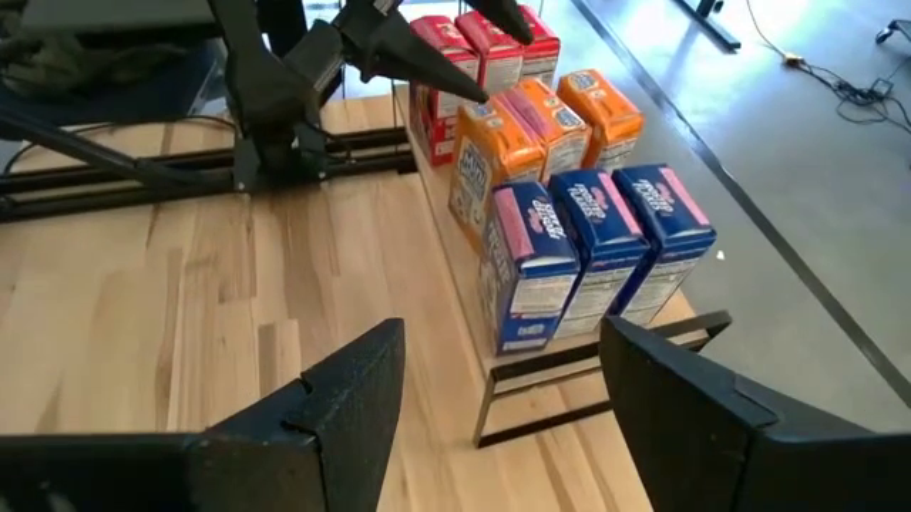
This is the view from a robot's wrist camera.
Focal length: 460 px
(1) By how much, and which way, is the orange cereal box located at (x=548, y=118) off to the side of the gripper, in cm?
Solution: Laterally, the orange cereal box located at (x=548, y=118) lies away from the gripper tips by 5.3 centimeters right.
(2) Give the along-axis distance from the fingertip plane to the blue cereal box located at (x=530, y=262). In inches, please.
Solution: The axial distance from the jaws to the blue cereal box located at (x=530, y=262) is 6.2 inches.
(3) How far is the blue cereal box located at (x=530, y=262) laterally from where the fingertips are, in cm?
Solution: To line the gripper up with the blue cereal box located at (x=530, y=262), it needs to move 2.7 centimeters right.
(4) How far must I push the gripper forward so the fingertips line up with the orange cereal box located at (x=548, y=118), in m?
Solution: The along-axis distance from the fingertips to the orange cereal box located at (x=548, y=118) works out to 0.274 meters.
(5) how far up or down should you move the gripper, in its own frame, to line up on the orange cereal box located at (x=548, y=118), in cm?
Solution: The TCP, moving up or down in the gripper frame to center on the orange cereal box located at (x=548, y=118), needs to go 3.0 centimeters up.
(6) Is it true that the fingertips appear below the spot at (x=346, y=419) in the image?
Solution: No.
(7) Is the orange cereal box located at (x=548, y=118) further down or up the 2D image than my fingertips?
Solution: The orange cereal box located at (x=548, y=118) is further up in the 2D image.
